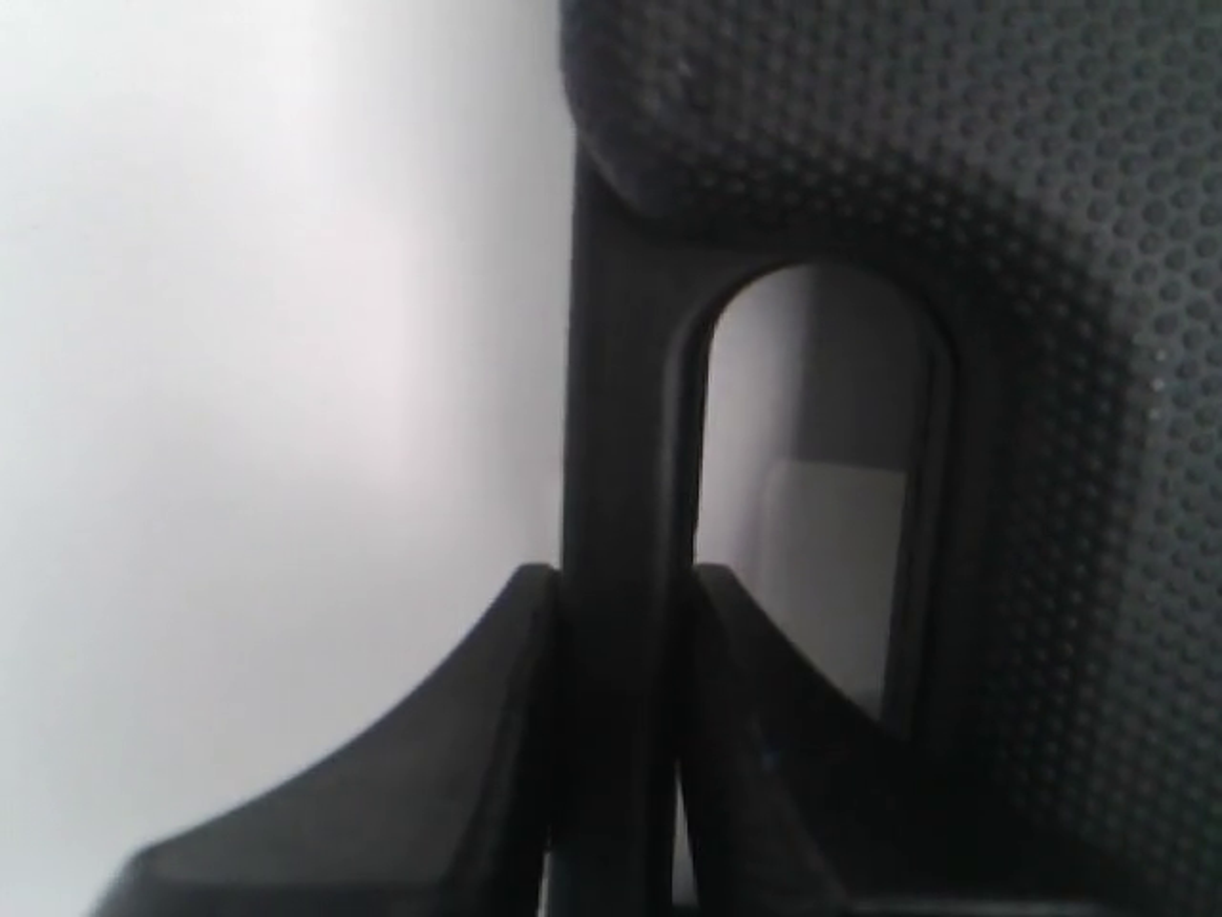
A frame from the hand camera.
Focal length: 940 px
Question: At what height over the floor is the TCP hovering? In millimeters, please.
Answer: 26

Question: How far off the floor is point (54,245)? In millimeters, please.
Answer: 0

